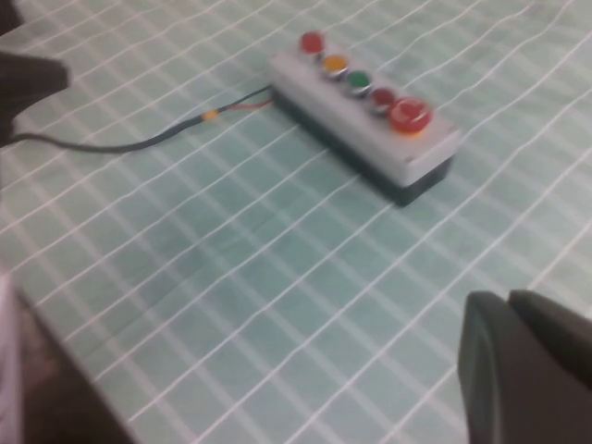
What is the true 3D distance from pixel (132, 145) to pixel (41, 35)? Tell me briefly.
They're about 24.9 cm apart.

Of the two, pixel (132, 145) and pixel (155, 364), which is closest to the camera? Tell me briefly.
Pixel (155, 364) is nearer the lens.

How far off is pixel (440, 279) from whoever took this picture? Tell me briefly.
49.9 cm.

How far away from the viewer does pixel (277, 270) sit? Tell me briefly.
That's 51.0 cm.

Now find how far pixel (155, 364) is from pixel (440, 279). Tell me briefly.
25.6 cm

Straight-line distance, pixel (527, 350) to pixel (277, 270)? Tell me briefly.
I'd say 43.6 cm.

